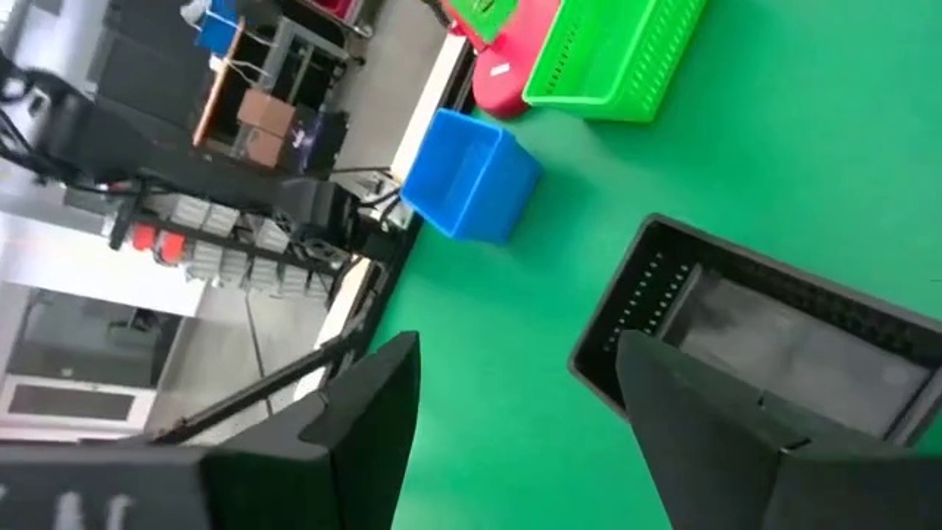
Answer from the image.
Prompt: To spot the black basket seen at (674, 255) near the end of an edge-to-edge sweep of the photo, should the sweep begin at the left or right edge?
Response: left

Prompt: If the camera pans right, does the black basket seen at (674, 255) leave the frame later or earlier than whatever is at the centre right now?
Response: later

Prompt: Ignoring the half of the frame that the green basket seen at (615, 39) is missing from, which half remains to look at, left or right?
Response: right

